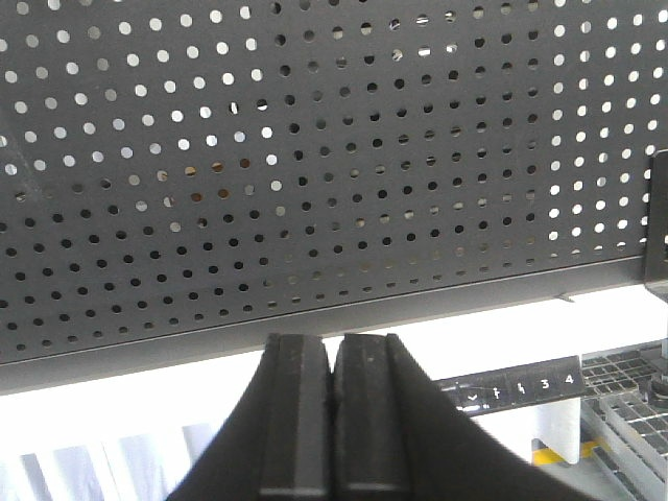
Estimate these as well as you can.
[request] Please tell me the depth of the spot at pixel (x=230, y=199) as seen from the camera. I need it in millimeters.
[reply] 310 millimeters.
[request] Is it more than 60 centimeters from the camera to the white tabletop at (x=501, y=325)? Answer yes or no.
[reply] No.
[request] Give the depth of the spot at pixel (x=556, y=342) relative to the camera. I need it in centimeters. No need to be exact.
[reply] 34 centimeters.
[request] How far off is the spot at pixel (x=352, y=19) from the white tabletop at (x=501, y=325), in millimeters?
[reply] 217 millimeters.
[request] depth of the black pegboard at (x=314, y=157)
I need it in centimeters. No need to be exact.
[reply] 31 centimeters.
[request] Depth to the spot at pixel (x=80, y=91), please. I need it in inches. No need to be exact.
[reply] 11 inches.
